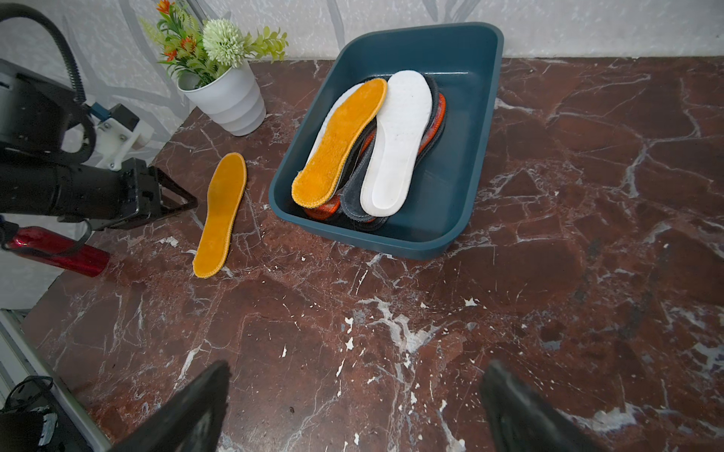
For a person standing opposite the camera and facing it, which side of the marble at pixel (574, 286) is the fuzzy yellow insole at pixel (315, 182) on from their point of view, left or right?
right
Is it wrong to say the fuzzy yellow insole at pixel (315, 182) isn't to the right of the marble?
no
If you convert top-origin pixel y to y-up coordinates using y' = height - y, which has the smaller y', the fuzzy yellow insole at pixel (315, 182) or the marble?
the marble
